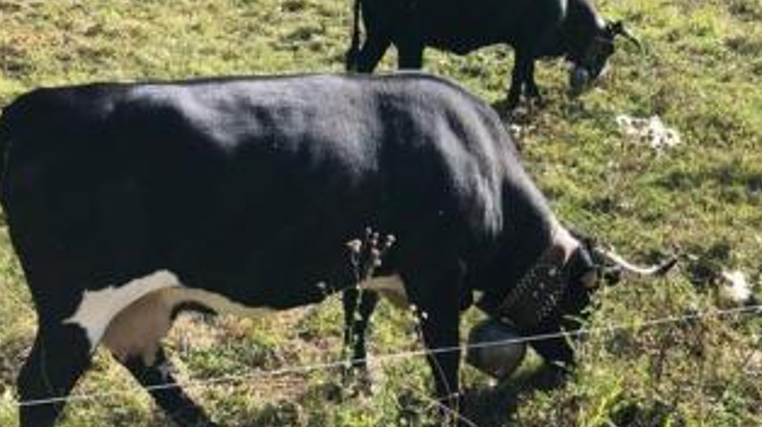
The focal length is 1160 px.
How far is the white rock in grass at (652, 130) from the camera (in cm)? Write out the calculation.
Edge pixels: (616, 116), (680, 143)
Real size ≈ 39.2 cm
Size in the image = √((680 - 616)² + (143 - 116)²) = 69 px
Distance = focal length · real size / size in the image = 1160 · 39.2 / 69 = 659.0 cm
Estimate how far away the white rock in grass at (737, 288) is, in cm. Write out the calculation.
Edge pixels: (737, 270), (737, 307)
Real size ≈ 20.4 cm
Size in the image = 307 - 270 = 37 px
Distance = focal length · real size / size in the image = 1160 · 20.4 / 37 = 639.6 cm
